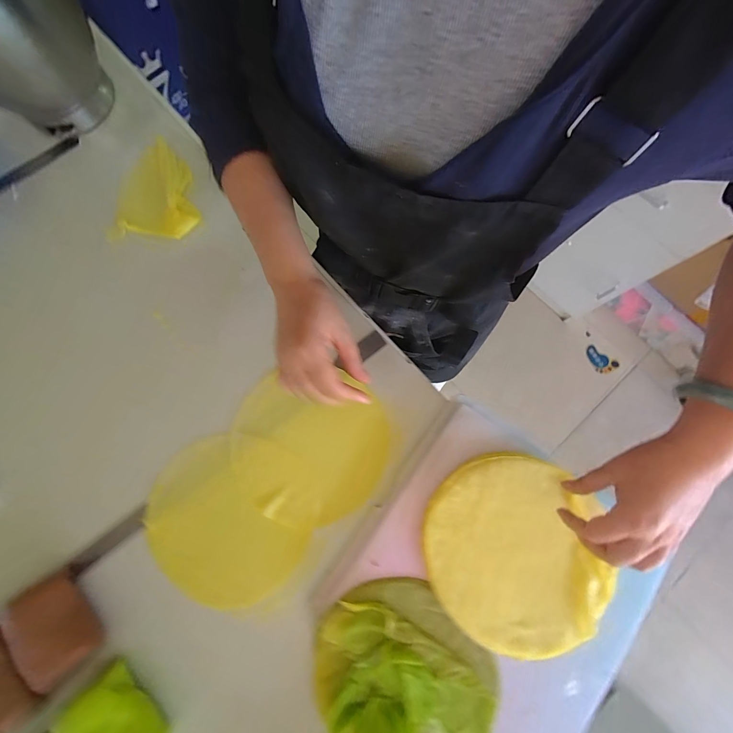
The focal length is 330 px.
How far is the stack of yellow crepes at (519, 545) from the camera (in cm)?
38.1
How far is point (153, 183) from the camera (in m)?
0.504
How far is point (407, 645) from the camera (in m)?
0.350
